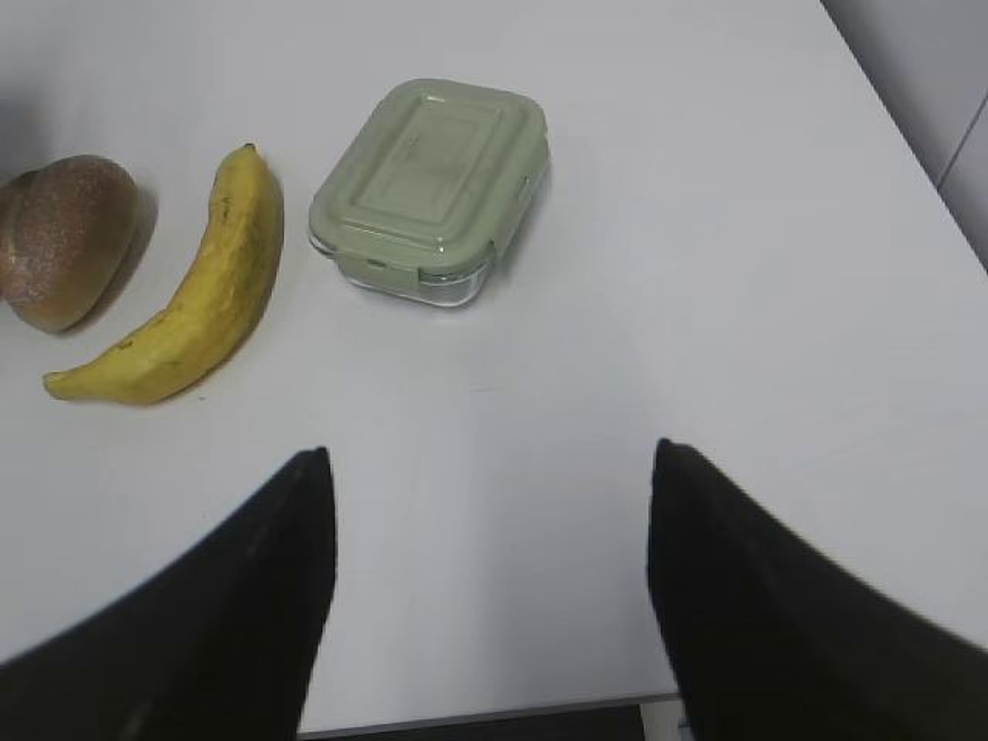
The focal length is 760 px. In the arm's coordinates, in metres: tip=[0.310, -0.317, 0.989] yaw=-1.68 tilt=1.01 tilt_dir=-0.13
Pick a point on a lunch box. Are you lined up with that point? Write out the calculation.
Lunch box: at (434, 186)
Spot straight below the gripper: (468, 711)
Error right in the image ≈ -0.019 m
Error up in the image ≈ 0.243 m
Image right, in the arm's axes = (cos(yaw), sin(yaw)) = (cos(-1.68), sin(-1.68)) = (-0.109, -0.994)
Image up, in the arm's axes = (-sin(yaw), cos(yaw)) = (0.994, -0.109)
Move = error right × image right + error up × image up = -0.019 × (-0.109, -0.994) + 0.243 × (0.994, -0.109) = (0.244, -0.008) m
Goal = tip + move = (0.310, -0.317) + (0.244, -0.008) = (0.554, -0.325) m
Length of the move = √(0.244² + (-0.008)²) = 0.244 m
Lined up (within 0.02 m)? 0.244 ≥ 0.02, so no
